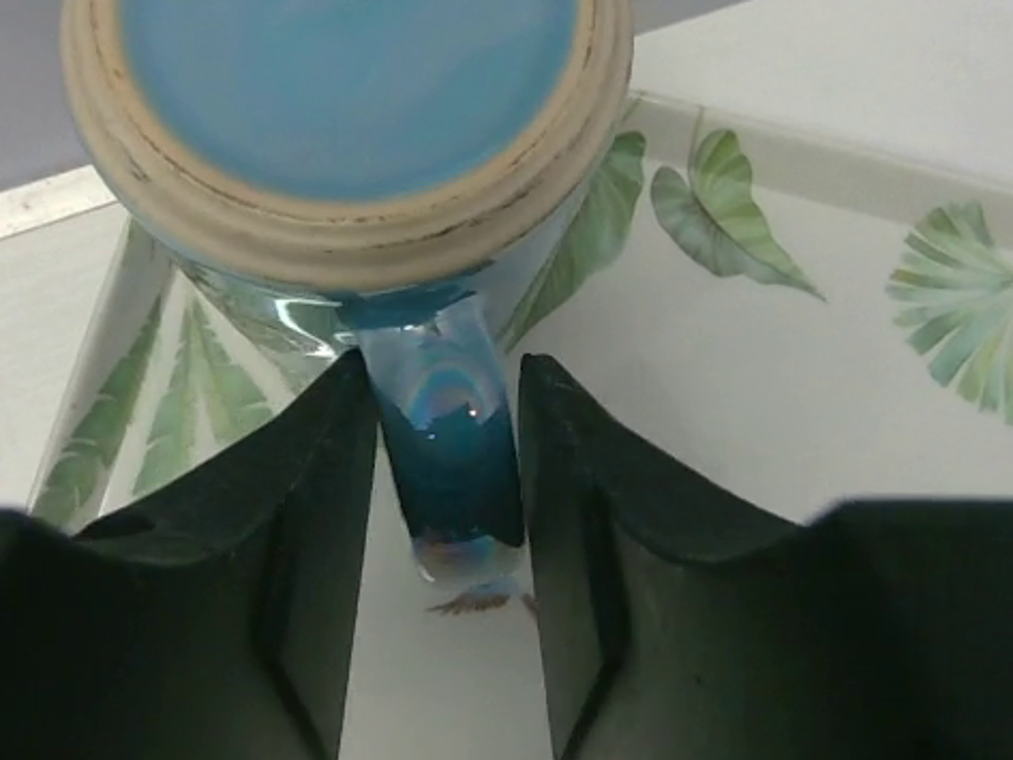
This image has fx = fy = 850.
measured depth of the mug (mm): 116
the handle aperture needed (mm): 18
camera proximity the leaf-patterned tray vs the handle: handle
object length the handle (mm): 39
